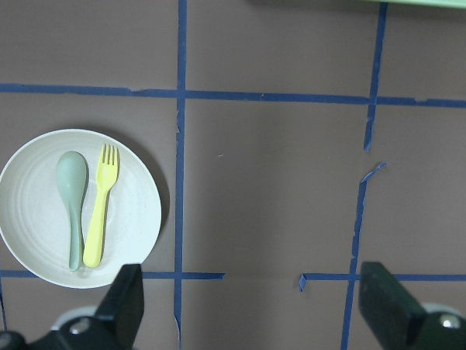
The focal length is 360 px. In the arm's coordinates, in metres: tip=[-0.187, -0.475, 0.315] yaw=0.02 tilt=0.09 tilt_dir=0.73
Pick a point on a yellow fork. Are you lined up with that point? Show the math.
Yellow fork: pixel (99, 209)
Going straight down, the gripper lands at: (222, 180)
Gap right in the image ~ -0.154 m
Gap up in the image ~ -0.032 m
Image right, in the arm's axes = (cos(yaw), sin(yaw)) = (cos(0.02), sin(0.02)) = (1.000, 0.020)
Image up, in the arm's axes = (-sin(yaw), cos(yaw)) = (-0.020, 1.000)
Move = gap right * image right + gap up * image up = -0.154 * (1.000, 0.020) + (-0.032) * (-0.020, 1.000) = (-0.153, -0.035) m
Goal = tip + move = (-0.187, -0.475) + (-0.153, -0.035) = (-0.340, -0.510) m
Distance to move = sqrt((-0.153)**2 + (-0.035)**2) = 0.157 m
Lined up (within 0.02 m)? 0.157 >= 0.02, so no
